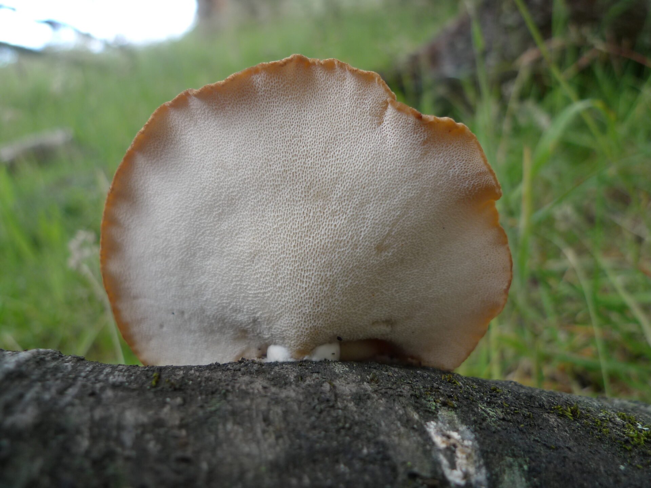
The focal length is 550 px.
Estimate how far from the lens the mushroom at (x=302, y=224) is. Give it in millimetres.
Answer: I'd say 103 millimetres.
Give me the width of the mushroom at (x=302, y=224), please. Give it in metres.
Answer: 0.078 metres, roughly.
